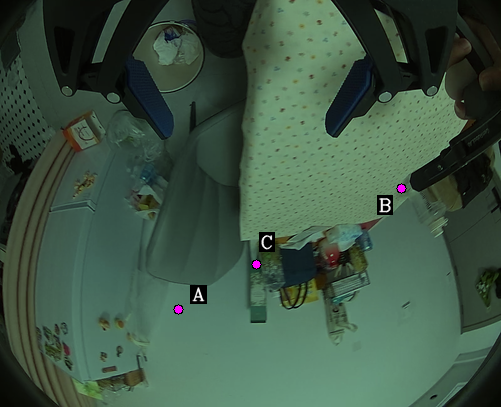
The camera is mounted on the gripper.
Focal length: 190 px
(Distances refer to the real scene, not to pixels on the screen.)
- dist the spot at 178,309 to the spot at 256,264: 54.9 centimetres
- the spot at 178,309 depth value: 92.8 centimetres
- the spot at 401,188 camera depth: 55.3 centimetres
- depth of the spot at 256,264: 103.9 centimetres
